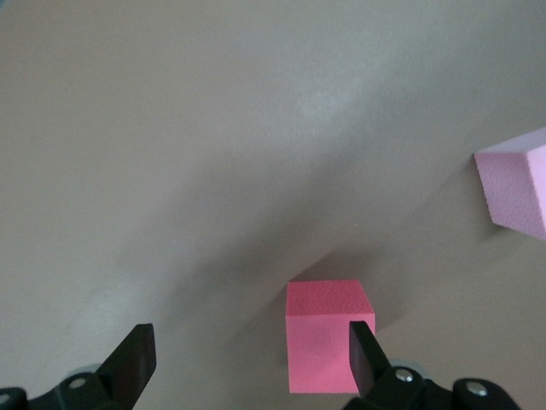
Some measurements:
Q1. If you stuck a marker halfway between the red block at [328, 333] and the pink block at [515, 190], which side of the marker would the red block at [328, 333] be on, left or right?
A1. Left

Q2. With the origin at the pink block at [515, 190] and x increasing to the right in the image, is the red block at [328, 333]'s x coordinate negative or positive?
A2. Negative

Q3. Rotating the picture 90 degrees counterclockwise, which would sit farther left, the red block at [328, 333] or the pink block at [515, 190]?
A3. The pink block

